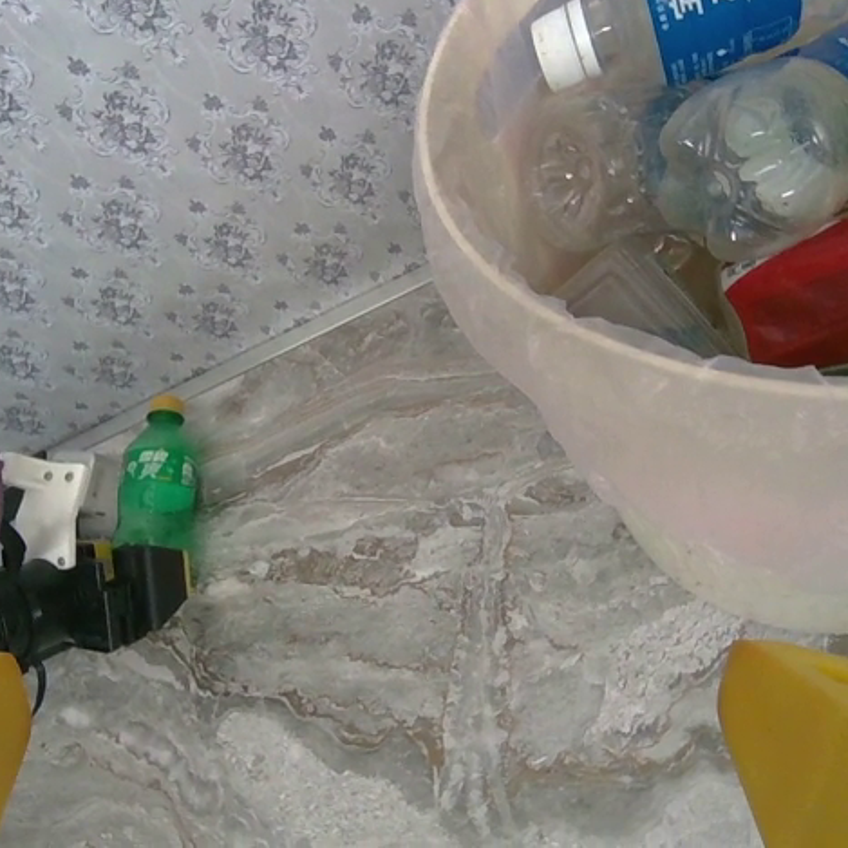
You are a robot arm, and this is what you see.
Question: If the right half of the photo were blacked out, could you still see the blue label at x=715, y=24?
Answer: no

Question: Is the bin at x=780, y=490 closer to the image's right edge than to its left edge?
Answer: yes

Question: If the robot kept only the right half of the image, would the part of the bin at x=780, y=490 still be visible?
Answer: yes

